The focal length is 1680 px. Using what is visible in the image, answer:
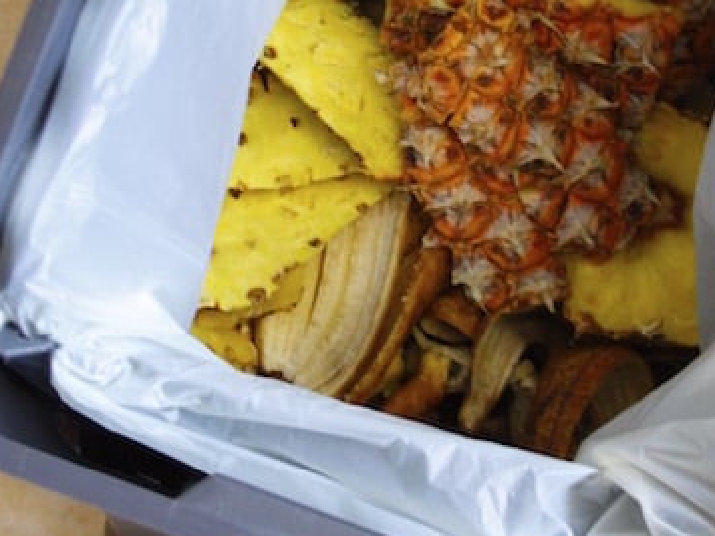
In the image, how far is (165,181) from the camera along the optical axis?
20.5 inches

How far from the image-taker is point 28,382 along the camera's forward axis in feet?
1.56

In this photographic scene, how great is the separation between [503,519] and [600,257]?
0.15 metres

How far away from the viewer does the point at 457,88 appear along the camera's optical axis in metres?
0.56

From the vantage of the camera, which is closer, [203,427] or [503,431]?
[203,427]

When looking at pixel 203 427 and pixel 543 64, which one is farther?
pixel 543 64

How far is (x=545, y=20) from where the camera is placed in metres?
0.58

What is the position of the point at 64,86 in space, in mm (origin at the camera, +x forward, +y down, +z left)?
(451, -49, 79)

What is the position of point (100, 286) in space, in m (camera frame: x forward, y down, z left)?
(0.48, 0.01, 0.07)

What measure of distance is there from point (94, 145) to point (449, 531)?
0.15 metres

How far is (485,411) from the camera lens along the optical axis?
2.02 ft

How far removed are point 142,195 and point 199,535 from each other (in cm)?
13

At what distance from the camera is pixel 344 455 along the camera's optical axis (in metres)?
0.49

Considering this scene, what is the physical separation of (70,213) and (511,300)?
19 centimetres

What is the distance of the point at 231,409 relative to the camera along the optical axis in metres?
0.48

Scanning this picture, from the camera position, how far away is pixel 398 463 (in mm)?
475

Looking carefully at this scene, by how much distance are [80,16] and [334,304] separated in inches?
7.3

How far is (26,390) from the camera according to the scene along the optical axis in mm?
475

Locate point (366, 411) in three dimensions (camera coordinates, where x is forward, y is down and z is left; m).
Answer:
(0.48, 0.04, 0.00)

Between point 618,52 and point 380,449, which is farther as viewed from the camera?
point 618,52

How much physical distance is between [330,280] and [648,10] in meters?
0.15
